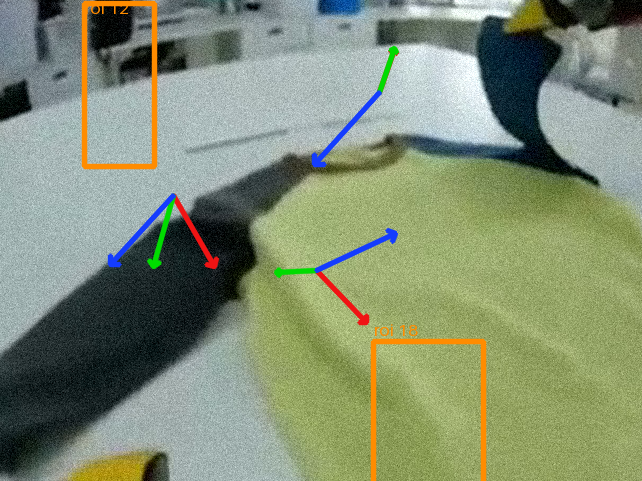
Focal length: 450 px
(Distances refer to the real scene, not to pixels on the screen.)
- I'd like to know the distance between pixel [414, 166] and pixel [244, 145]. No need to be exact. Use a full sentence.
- The segment joining pixel [414, 166] and pixel [244, 145] has a length of 21 cm.
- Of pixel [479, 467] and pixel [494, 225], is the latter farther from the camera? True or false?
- True
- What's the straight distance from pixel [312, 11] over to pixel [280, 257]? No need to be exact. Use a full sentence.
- In the real scene, pixel [312, 11] and pixel [280, 257] are separated by 240 cm, point to point.
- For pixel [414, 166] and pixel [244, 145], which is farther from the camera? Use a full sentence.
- Of the two, pixel [414, 166] and pixel [244, 145], the farther is pixel [244, 145].
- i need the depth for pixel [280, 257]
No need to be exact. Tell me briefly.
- The camera is separated from pixel [280, 257] by 31 cm.
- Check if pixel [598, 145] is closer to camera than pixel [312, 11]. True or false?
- True
